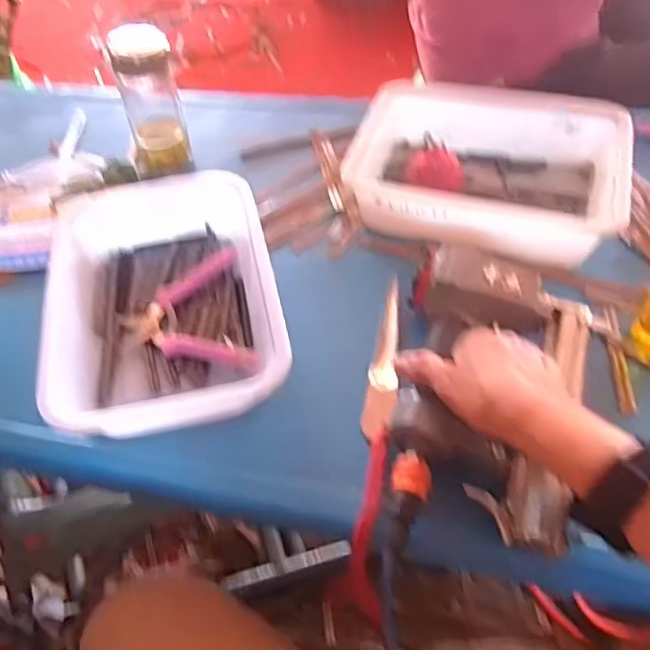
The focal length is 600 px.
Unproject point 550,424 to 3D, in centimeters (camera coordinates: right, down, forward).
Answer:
(13.6, 5.8, 39.8)

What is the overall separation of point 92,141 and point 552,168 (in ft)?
1.951

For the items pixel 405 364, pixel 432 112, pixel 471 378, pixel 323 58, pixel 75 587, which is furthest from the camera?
pixel 323 58

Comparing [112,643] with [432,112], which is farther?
[432,112]

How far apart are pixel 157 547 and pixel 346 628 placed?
0.296m

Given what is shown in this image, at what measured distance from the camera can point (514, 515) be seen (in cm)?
45.4

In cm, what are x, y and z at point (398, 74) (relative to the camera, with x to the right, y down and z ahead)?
(20.1, -69.9, 162.7)

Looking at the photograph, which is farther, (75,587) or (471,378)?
(75,587)

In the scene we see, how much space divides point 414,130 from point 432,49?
34.0 cm

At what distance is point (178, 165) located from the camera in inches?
28.53

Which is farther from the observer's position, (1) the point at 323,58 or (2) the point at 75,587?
(1) the point at 323,58

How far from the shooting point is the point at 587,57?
938 millimetres

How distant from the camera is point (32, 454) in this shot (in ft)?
1.755

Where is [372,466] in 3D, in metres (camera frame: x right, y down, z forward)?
(0.035, 0.108, 0.496)

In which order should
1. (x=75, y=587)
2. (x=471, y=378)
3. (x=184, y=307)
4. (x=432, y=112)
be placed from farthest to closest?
(x=75, y=587)
(x=432, y=112)
(x=184, y=307)
(x=471, y=378)

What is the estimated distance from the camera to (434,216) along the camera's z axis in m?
0.614

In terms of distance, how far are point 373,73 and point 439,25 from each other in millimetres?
744

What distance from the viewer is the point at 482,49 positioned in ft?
3.094

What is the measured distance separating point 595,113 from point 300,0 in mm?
1582

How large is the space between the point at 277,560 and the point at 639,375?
1.752 feet

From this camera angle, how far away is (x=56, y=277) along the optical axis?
54.2 centimetres

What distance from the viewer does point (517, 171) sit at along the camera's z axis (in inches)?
28.58

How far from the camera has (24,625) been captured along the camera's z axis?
80.3cm
